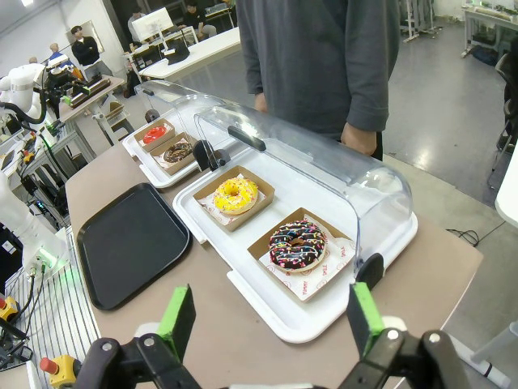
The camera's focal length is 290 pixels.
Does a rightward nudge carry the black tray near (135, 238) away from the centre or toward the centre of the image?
Toward the centre.

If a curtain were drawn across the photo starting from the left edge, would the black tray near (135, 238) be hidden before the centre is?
Yes.

